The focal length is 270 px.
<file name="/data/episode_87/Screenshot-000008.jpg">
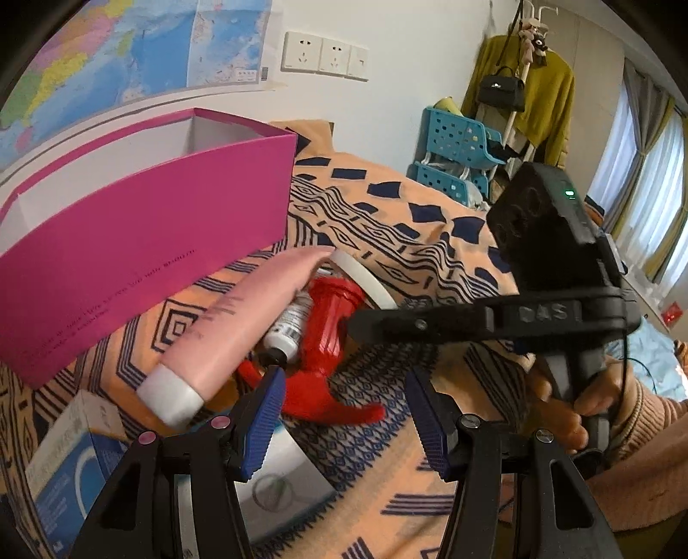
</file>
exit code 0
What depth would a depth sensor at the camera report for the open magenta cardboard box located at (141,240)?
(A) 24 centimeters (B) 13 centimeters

B

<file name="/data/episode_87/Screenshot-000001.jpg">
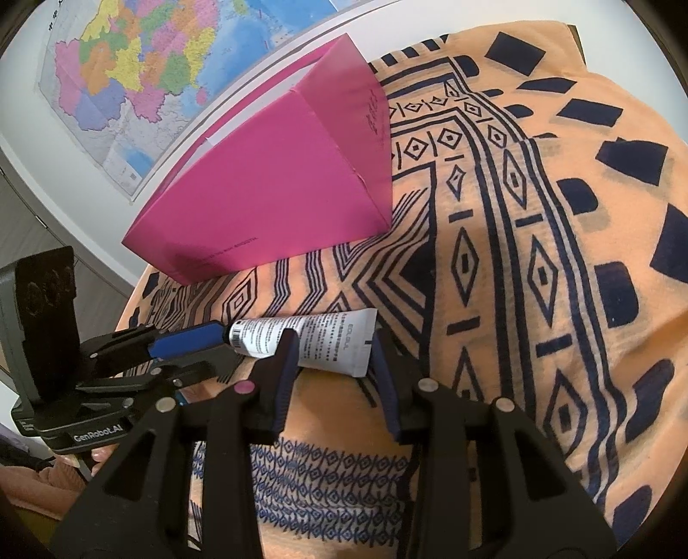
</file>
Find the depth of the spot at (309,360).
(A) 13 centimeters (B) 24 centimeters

A

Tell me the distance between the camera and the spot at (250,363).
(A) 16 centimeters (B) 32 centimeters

A

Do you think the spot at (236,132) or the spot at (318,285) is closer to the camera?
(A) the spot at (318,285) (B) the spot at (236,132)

B

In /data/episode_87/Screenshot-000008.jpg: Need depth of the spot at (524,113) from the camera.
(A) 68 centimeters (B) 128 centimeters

A

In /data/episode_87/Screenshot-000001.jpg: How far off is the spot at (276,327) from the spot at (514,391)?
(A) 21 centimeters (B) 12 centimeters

B

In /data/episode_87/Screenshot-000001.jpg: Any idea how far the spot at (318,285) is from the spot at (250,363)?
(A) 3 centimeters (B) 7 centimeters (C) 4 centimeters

B

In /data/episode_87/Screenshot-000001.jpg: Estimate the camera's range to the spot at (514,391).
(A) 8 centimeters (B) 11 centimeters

A

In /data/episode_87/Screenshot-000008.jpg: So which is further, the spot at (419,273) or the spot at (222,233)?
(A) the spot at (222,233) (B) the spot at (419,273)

B

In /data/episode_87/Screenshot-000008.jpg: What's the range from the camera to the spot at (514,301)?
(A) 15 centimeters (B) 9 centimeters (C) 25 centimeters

B

